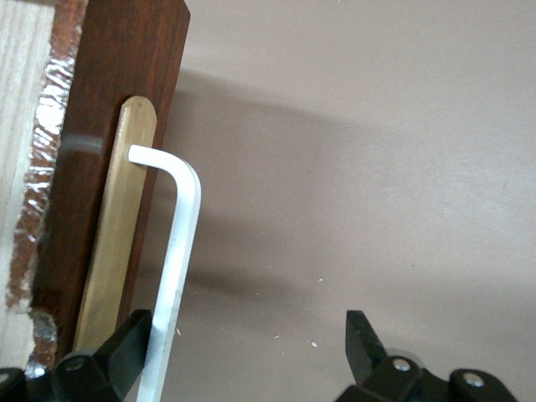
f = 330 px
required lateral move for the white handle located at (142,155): left
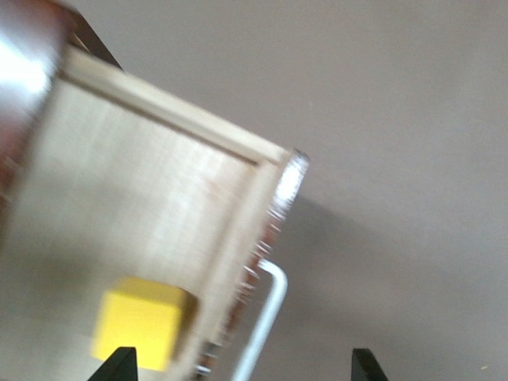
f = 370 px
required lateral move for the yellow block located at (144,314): left
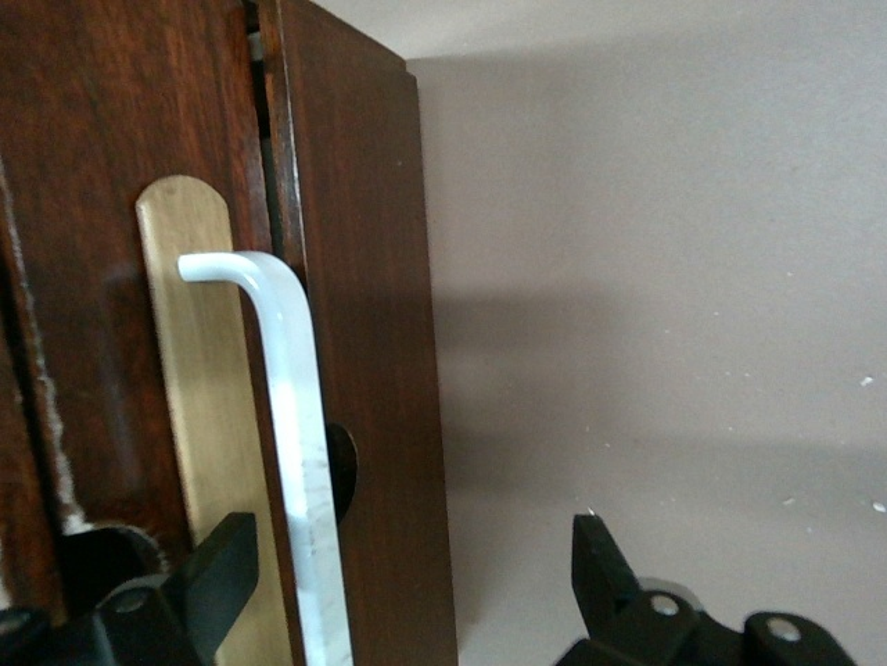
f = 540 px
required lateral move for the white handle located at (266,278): left
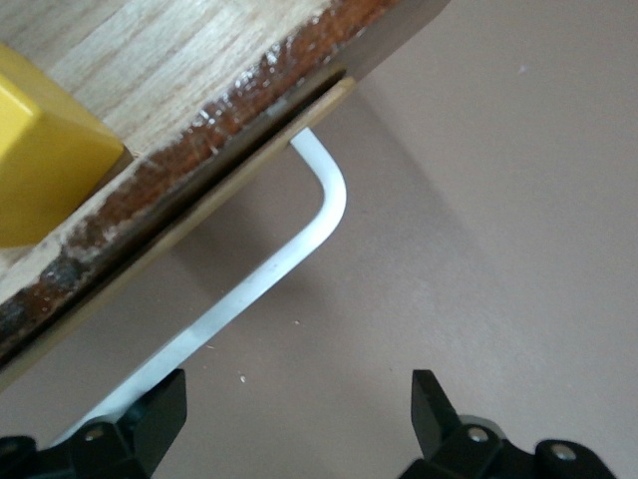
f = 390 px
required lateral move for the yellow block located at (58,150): left
